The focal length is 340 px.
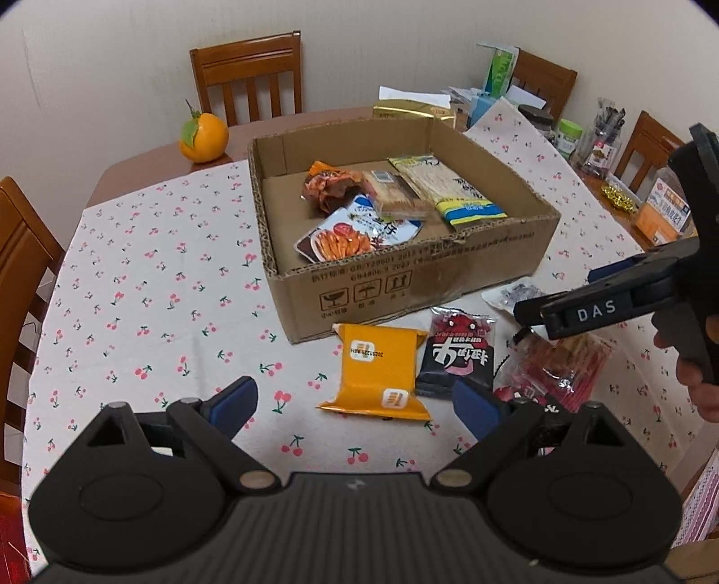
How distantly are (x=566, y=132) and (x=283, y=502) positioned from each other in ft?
2.265

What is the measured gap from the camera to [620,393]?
8.83 inches

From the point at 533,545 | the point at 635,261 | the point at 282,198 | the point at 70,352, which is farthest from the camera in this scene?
the point at 282,198

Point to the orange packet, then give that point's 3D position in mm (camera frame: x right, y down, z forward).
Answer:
(378, 373), at (14, 46, 211)

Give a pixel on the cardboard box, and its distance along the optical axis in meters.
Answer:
(405,288), 0.248 meters

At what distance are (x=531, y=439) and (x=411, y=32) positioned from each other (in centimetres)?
146.9

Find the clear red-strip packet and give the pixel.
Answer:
(562, 364)

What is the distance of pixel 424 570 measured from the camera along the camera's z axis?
1.45 inches

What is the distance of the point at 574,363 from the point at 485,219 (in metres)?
0.166

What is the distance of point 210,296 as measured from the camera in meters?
0.286

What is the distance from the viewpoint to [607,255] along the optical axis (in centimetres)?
34.1

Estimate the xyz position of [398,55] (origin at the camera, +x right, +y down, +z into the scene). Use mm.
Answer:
(175, -1002, 1080)

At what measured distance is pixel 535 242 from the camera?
263 millimetres

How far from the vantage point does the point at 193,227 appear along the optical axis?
0.346 metres

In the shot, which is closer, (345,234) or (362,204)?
(345,234)

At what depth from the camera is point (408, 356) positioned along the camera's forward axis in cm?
22.2

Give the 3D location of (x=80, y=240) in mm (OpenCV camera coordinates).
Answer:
(-382, -86, 343)

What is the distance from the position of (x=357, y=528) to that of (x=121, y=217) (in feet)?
1.593

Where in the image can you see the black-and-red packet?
(459, 355)

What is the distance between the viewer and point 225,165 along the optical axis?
17.49 inches

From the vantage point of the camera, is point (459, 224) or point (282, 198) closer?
point (459, 224)

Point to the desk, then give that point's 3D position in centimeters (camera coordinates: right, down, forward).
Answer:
[135, 279], at (-23.2, -2.4, 29.8)
